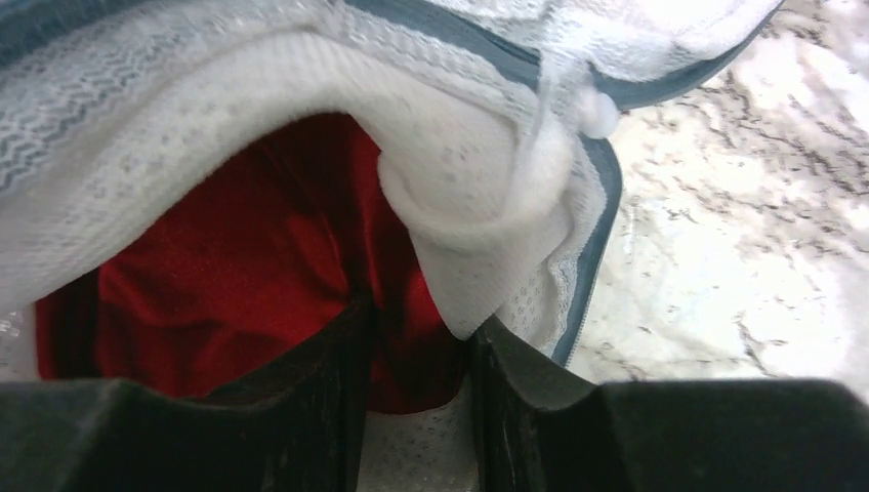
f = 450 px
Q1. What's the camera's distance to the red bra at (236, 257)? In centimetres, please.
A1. About 13.9 centimetres.

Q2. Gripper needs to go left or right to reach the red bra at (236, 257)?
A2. Left.

